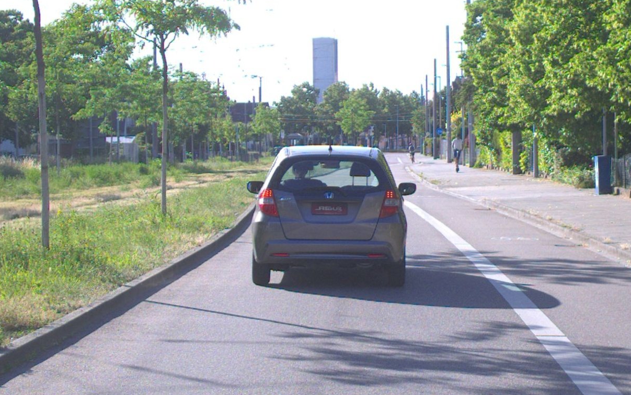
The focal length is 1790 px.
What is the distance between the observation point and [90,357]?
43.3 feet

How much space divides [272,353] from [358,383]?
1619 millimetres

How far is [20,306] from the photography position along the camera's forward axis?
14.0m

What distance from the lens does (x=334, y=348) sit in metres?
14.0

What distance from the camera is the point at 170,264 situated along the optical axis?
2066 centimetres

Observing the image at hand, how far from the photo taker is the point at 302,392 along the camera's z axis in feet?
37.3

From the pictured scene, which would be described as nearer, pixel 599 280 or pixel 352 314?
pixel 352 314

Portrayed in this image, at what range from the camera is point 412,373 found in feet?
41.2

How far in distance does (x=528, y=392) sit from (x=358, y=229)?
6.73 metres

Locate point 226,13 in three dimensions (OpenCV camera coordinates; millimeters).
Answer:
(-1405, -2901, 28418)

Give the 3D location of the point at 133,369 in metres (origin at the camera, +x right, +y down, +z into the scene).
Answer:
(-1.26, 1.18, 12.44)

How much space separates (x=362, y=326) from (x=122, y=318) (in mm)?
2122

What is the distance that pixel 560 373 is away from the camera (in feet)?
41.1

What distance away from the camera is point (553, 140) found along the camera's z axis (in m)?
66.7

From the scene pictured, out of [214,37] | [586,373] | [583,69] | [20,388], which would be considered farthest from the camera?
[583,69]

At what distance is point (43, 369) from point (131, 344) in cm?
171

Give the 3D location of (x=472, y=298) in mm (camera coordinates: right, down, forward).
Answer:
(1604, 1026, 18268)

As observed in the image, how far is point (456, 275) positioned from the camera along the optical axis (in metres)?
21.4

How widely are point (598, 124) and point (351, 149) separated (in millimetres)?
36728

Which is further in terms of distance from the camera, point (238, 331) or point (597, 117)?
point (597, 117)

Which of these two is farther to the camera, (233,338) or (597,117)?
(597,117)

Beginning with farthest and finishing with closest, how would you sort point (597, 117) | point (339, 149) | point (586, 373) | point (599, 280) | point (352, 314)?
point (597, 117) > point (599, 280) > point (339, 149) > point (352, 314) > point (586, 373)

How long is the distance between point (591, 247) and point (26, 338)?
50.5 feet
